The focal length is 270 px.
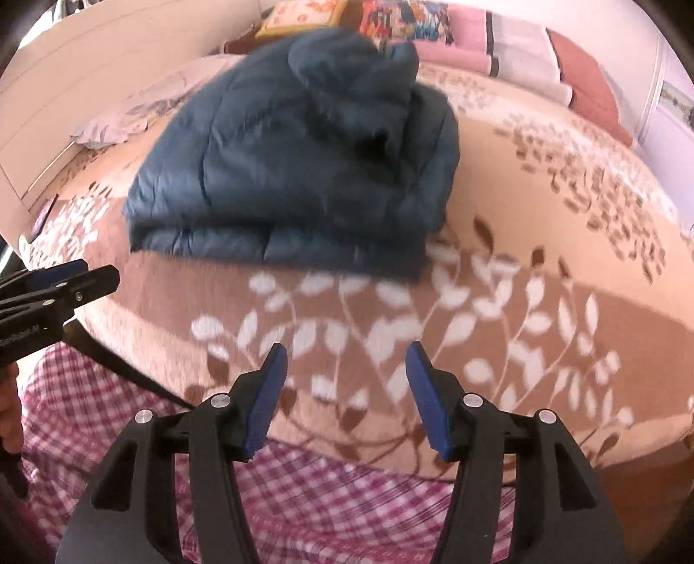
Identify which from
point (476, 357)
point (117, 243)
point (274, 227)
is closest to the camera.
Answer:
point (476, 357)

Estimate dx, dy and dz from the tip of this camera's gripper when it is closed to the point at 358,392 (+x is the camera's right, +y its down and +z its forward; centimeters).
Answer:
(0.7, 2.9, 2.6)

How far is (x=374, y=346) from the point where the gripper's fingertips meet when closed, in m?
0.05

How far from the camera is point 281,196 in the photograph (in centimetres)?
13.9

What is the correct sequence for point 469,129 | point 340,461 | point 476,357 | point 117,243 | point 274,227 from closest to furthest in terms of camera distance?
point 340,461 < point 476,357 < point 274,227 < point 117,243 < point 469,129

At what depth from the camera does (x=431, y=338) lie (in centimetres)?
17.2

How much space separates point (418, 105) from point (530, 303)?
196 mm

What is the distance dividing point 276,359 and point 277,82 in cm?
19.7

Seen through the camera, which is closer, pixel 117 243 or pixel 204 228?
pixel 204 228

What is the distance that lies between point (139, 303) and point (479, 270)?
30.1cm

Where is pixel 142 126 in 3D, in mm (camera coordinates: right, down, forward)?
(-512, -398, 436)

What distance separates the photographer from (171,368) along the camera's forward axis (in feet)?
0.54

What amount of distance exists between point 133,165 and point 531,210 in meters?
0.61

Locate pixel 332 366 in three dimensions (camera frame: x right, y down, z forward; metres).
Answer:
(-0.008, 0.051, 0.165)

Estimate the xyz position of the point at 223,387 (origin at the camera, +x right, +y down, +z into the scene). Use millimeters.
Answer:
(-82, 69, 158)

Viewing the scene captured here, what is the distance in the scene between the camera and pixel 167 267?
214 mm

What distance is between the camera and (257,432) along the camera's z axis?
0.07 meters

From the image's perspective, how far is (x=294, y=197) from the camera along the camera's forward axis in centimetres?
13.9

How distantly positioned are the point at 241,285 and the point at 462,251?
0.595 feet

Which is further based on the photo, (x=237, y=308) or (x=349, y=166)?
(x=237, y=308)

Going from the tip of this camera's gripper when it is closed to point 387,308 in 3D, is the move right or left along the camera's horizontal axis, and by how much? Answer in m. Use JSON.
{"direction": "right", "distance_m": 0.028}

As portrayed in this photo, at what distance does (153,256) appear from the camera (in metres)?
0.22

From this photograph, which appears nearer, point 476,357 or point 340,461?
point 340,461

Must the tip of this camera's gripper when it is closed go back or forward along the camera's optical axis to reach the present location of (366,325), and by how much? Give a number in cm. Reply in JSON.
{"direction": "forward", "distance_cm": 5.0}

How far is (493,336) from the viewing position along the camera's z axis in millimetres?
169

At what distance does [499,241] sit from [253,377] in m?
0.23

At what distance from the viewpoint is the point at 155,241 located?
0.18 meters
